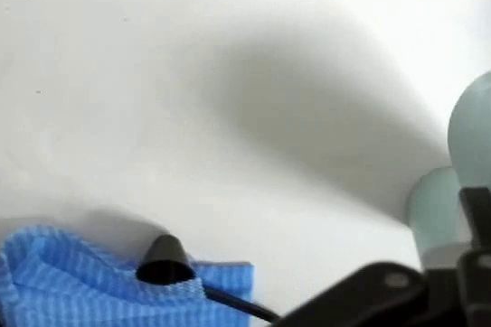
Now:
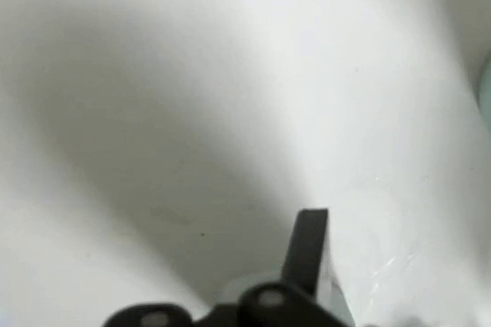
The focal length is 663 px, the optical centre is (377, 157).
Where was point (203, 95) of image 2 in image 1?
[343, 70]
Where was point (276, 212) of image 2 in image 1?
[415, 133]
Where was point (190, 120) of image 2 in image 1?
[339, 91]
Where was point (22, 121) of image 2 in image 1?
[232, 131]
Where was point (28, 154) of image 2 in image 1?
[242, 151]
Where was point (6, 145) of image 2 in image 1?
[227, 151]
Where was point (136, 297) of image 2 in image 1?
[339, 223]
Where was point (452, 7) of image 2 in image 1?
out of view
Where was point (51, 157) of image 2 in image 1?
[257, 148]
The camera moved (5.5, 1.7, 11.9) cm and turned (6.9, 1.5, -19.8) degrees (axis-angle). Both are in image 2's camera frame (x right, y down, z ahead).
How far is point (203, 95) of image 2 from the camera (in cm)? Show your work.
Match in image 1: (343, 70)
Lens distortion: small
Corrected for the turn = (343, 70) rotated by (-6.9, -1.5, 19.8) degrees = (344, 139)
Parallax in x = 344 - 203 = 141 px
Pixels from centre = 344 - 377 = -33 px
Depth = (focal length * move right - pixels from centre * move ahead) / parallax = (663 * 5.5 - (-33) * 11.9) / 141 = (3646.5 - (-392.7)) / 141 = 4039.2 / 141 = 28.6 cm
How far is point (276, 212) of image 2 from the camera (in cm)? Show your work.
Match in image 1: (415, 133)
Lens distortion: small
Corrected for the turn = (415, 133) rotated by (-6.9, -1.5, 19.8) degrees = (390, 223)
Parallax in x = 390 - 276 = 114 px
Pixels from centre = 390 - 377 = 13 px
Depth = (focal length * move right - pixels from centre * move ahead) / parallax = (663 * 5.5 - 13 * 11.9) / 114 = (3646.5 - 154.7) / 114 = 3491.8 / 114 = 30.6 cm
